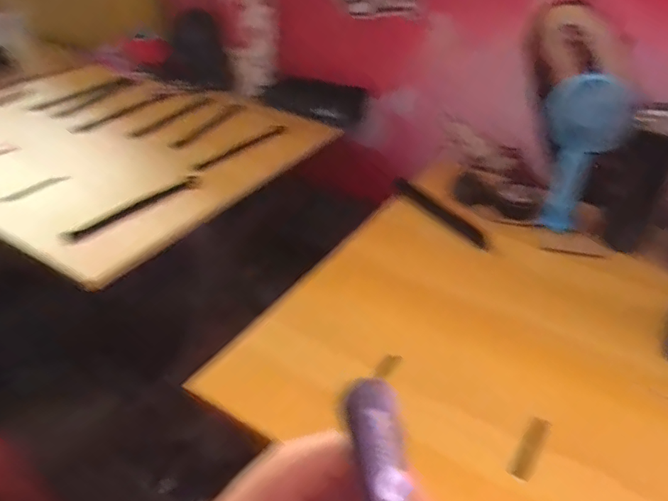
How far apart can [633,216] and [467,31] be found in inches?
17.51

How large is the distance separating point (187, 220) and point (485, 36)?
0.603 meters

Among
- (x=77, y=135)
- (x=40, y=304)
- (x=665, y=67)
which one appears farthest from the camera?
(x=77, y=135)

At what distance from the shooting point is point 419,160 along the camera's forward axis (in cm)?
103.3

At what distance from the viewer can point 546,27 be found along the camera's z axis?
2.432 ft

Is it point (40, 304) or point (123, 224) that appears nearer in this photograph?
point (123, 224)

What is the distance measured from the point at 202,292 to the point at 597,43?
0.768 m

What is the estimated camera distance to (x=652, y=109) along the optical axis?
0.632m

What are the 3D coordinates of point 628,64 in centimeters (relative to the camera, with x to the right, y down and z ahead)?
(41.2, -26.0, 70.3)

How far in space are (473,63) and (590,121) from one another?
0.311 m

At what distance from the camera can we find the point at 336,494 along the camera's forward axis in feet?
0.773

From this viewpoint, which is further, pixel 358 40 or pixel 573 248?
pixel 358 40

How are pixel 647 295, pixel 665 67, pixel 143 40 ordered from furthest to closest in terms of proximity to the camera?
pixel 143 40, pixel 665 67, pixel 647 295

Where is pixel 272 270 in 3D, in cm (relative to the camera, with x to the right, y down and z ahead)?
(-11.8, 4.0, 103.6)

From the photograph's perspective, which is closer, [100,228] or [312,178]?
[100,228]

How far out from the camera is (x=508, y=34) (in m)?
0.915

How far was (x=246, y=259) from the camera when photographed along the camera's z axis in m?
1.006

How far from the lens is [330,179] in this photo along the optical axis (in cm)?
97.7

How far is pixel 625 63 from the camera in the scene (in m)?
0.704

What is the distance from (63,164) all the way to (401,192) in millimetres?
684

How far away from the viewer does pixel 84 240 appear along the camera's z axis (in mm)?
734

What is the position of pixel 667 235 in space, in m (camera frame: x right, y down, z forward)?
(0.466, -0.021, 0.698)

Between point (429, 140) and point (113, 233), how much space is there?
0.589 m
